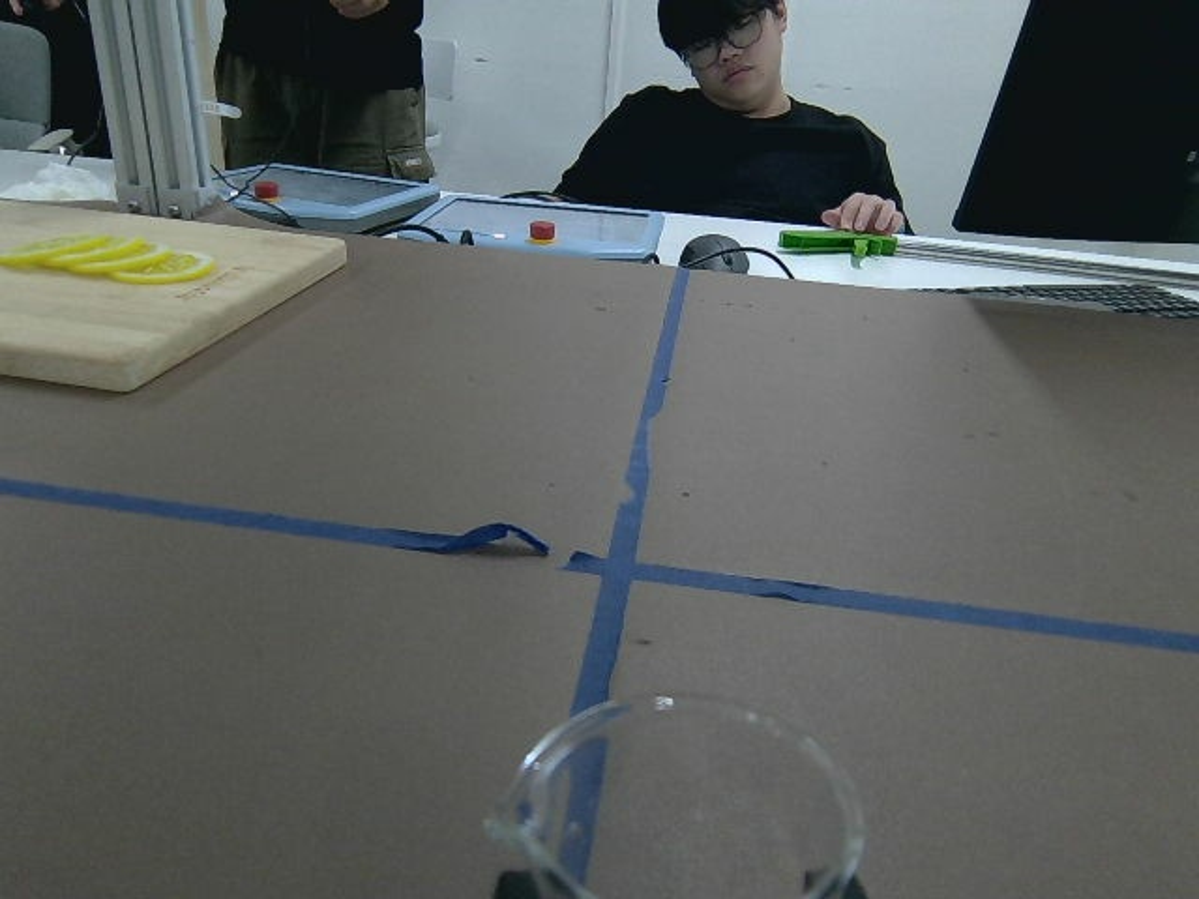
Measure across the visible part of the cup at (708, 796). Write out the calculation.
Real size ≈ 8.5 cm
Opposite edges: (504, 796), (855, 796)
Size in pixels = 855 - 504 = 351 px
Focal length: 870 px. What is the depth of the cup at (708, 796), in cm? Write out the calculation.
Distance = focal length · real size / size in pixels = 870 · 8.5 / 351 = 21.1 cm
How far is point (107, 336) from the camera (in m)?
0.412
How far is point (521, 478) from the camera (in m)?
0.358
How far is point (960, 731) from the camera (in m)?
0.246
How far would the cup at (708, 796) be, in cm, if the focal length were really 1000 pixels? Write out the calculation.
Distance = focal length · real size / size in pixels = 1000 · 8.5 / 351 = 24.2 cm
